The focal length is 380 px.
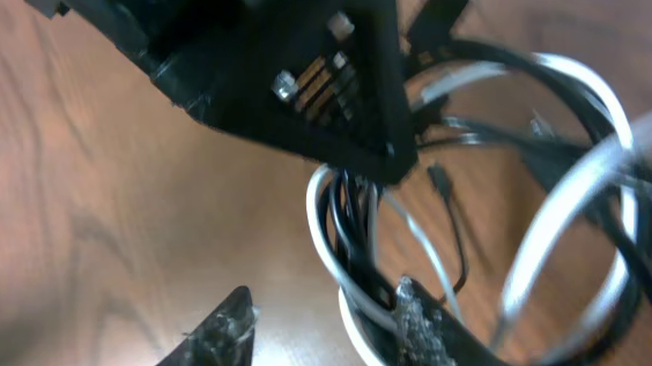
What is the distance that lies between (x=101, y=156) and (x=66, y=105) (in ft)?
0.348

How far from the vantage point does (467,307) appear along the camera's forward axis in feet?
0.873

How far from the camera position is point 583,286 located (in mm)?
256

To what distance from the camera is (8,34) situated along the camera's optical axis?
52.9cm

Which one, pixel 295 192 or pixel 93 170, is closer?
pixel 295 192

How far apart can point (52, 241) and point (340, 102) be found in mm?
392

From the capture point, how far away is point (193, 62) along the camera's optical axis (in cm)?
7.8

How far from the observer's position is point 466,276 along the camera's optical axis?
274 mm

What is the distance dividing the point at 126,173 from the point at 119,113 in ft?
0.268

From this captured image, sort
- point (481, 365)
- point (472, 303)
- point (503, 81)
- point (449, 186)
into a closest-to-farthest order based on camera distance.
point (481, 365) → point (472, 303) → point (449, 186) → point (503, 81)

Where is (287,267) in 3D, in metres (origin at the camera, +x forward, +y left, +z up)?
(0.306, 0.032, -0.069)

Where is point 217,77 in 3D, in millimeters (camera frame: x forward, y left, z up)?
(81, 24, 23)

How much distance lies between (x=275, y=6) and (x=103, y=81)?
0.454 m

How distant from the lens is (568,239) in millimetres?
269

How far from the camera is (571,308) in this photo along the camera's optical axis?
252mm

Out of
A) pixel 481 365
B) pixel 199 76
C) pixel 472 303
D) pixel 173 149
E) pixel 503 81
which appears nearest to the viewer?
pixel 481 365

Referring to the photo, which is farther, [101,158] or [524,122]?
[101,158]

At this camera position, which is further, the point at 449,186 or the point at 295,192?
the point at 295,192

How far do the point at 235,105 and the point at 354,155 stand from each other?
1.78 inches

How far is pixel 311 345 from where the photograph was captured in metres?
0.279

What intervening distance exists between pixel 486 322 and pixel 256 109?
24.1cm

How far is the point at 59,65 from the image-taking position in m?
0.474

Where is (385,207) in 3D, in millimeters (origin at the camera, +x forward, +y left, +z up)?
(306, -48, -20)
